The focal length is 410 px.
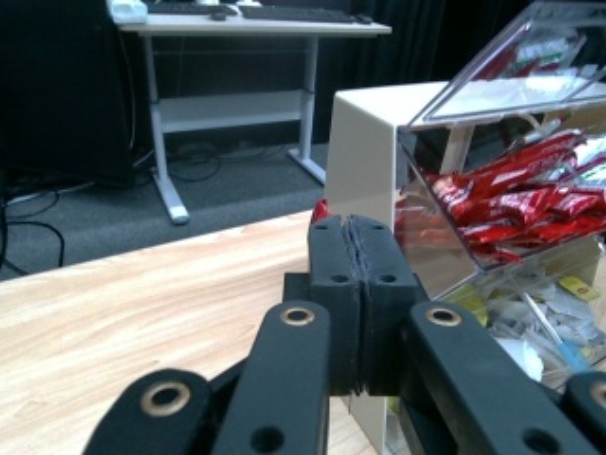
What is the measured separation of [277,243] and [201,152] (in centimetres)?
183.3

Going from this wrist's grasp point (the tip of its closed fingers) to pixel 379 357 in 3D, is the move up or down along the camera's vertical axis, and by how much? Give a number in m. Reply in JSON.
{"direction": "down", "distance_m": 0.018}

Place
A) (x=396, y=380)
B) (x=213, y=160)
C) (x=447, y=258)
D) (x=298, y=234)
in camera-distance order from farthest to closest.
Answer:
1. (x=213, y=160)
2. (x=298, y=234)
3. (x=447, y=258)
4. (x=396, y=380)

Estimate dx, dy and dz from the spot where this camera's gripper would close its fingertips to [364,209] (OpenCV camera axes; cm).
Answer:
(3.0, -1.9, 15.7)

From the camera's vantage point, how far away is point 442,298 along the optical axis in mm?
237

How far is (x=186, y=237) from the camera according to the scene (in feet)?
5.276

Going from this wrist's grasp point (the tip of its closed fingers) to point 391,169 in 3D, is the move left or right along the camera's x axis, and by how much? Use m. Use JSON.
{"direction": "right", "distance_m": 0.041}

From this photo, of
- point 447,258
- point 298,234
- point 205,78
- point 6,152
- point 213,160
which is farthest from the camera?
point 213,160

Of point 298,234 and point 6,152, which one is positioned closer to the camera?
point 298,234

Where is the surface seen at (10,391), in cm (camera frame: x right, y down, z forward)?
(-24.6, 13.8, 34.4)

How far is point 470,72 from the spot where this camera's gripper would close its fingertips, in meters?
0.126

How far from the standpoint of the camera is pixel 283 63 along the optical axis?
2.022 m

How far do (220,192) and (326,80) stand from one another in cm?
85.8

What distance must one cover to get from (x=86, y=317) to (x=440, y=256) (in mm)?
358

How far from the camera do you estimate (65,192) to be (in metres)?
1.792

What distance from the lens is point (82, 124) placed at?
5.122 feet

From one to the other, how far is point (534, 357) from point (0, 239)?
173.7 centimetres

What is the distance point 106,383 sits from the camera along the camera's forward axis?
14.08 inches

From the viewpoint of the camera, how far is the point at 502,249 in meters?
0.208

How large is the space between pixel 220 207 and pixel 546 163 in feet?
5.381

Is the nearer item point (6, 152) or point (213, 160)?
point (6, 152)

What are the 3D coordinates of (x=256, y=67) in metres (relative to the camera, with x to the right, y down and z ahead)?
(-0.227, -0.780, 2.005)

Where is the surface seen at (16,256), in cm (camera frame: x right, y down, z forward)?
(-100.1, 10.3, 142.8)

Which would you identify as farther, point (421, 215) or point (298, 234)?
point (298, 234)

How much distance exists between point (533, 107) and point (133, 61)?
1859mm

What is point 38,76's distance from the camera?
4.899ft

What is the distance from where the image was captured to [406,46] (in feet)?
6.862
